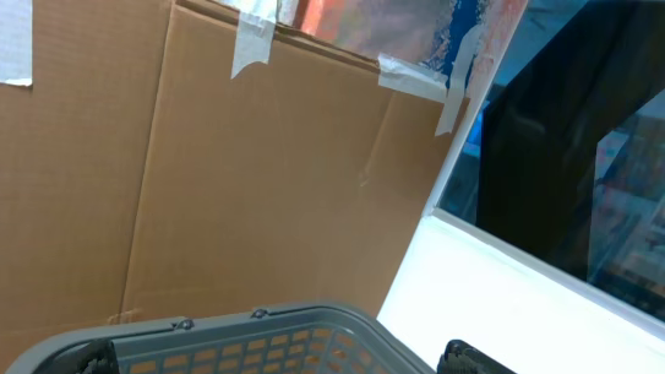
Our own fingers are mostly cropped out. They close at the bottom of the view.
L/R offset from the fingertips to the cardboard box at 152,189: left by 15 cm
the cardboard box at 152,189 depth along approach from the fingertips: 37 cm
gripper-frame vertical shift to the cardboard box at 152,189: down by 10 cm
